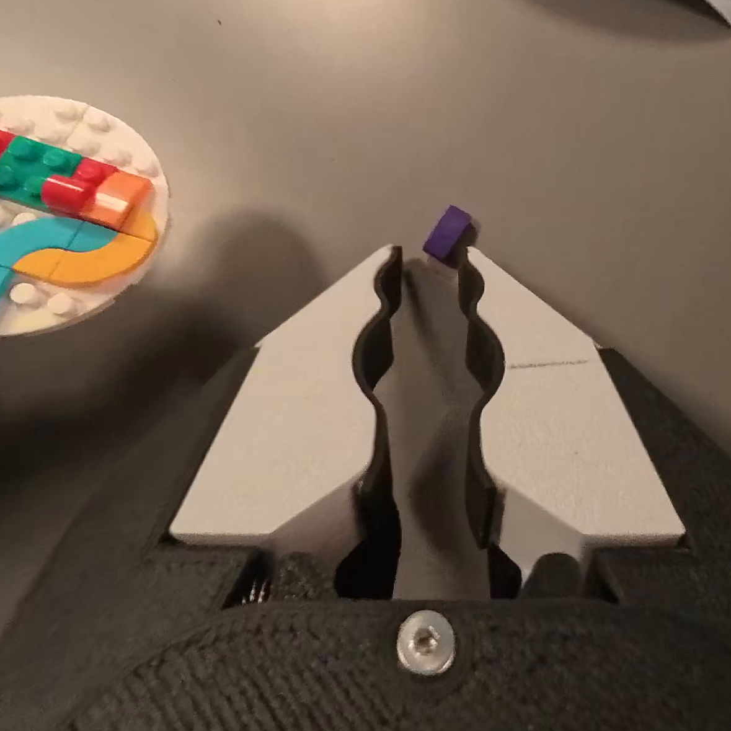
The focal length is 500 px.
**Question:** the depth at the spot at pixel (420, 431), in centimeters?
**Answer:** About 15 cm

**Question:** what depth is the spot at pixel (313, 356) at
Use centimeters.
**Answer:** About 10 cm

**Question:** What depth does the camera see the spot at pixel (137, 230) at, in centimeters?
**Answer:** About 12 cm

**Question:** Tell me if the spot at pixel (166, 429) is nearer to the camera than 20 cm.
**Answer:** Yes

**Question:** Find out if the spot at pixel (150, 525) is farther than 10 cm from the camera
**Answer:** No

